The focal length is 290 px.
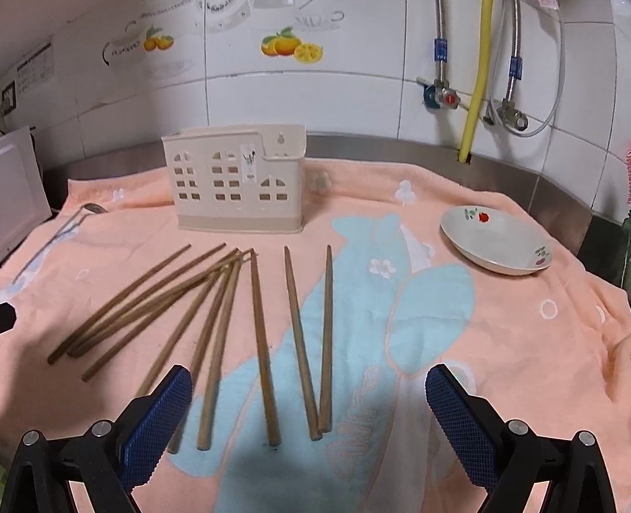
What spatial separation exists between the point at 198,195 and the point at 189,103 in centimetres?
21.2

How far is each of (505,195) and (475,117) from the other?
0.161 meters

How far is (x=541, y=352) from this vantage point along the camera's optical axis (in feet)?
0.709

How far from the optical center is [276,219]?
1.271ft

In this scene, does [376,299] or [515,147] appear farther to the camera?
[515,147]

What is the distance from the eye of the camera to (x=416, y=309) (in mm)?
278

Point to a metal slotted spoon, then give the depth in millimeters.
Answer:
(94,208), 428 millimeters

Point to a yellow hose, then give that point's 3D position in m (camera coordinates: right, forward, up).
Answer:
(482, 71), at (0.273, 0.347, 0.312)

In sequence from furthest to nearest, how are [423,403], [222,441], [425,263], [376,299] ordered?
1. [425,263]
2. [376,299]
3. [423,403]
4. [222,441]

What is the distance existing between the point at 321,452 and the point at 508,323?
23.3cm

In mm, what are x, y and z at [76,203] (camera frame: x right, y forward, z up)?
(-541, 491, 139)

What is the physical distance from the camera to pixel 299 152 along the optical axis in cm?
38.5

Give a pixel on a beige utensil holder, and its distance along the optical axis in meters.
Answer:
[237, 188], 0.362 meters

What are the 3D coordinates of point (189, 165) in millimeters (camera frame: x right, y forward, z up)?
(-166, 348, 125)

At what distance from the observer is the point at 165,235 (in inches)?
15.28

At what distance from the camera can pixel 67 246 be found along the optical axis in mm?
342

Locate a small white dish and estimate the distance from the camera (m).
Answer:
(496,244), 0.385 m

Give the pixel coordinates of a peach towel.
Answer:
(519, 343)

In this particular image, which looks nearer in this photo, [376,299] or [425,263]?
[376,299]

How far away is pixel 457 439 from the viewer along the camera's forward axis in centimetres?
7.3

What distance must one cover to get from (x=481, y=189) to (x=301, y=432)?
49.6cm

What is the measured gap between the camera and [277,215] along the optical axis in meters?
0.385
